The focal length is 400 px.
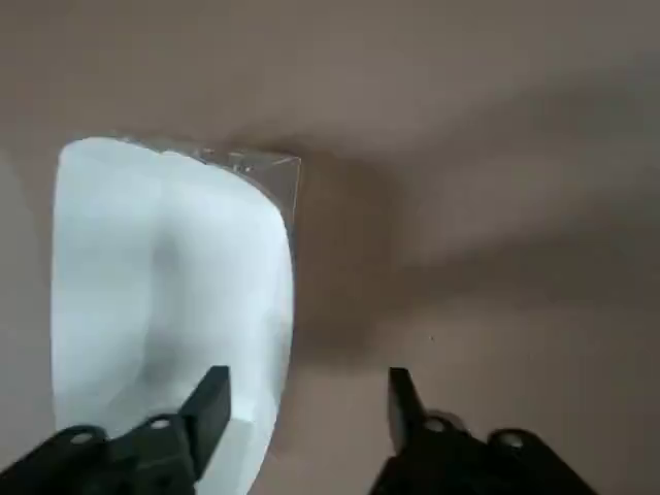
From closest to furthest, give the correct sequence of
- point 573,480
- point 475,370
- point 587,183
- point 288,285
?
point 573,480, point 288,285, point 587,183, point 475,370

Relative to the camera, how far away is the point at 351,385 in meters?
0.253

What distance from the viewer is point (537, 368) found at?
0.216 meters

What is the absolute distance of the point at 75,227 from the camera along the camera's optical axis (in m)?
0.167

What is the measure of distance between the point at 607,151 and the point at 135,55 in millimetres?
271

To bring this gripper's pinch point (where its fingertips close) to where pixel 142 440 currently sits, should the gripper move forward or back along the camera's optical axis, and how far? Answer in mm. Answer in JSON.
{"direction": "back", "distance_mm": 58}

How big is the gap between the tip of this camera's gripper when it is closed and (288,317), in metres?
0.029

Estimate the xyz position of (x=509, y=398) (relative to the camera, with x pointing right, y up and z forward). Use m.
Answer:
(0.101, -0.082, 0.224)

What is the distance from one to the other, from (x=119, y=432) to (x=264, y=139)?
0.555ft

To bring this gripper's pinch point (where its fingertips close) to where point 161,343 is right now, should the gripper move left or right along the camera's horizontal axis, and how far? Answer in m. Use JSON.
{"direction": "left", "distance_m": 0.083}

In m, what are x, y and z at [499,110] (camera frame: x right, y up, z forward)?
(0.083, 0.070, 0.196)

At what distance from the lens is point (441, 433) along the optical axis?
10.0 cm

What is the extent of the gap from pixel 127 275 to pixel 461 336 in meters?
0.181

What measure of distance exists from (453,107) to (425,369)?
0.147 m

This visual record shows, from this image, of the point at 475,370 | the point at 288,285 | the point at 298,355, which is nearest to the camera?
the point at 288,285

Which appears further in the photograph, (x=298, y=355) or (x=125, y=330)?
(x=298, y=355)

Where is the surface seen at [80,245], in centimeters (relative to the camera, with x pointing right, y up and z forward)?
(-10.9, 0.3, 17.3)

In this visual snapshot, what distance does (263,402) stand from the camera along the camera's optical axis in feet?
0.591

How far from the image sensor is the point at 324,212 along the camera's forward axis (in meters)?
0.234

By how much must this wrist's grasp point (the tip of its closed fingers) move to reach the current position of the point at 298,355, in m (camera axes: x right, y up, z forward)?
(-0.013, -0.016, 0.105)

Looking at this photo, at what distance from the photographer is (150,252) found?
20.8 cm

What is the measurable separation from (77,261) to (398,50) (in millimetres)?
183

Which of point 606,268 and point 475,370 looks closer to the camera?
point 606,268

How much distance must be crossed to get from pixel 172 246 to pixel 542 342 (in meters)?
0.206

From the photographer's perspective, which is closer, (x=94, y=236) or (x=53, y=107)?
(x=94, y=236)

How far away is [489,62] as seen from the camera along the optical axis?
0.193 meters

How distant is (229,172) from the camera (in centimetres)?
15.4
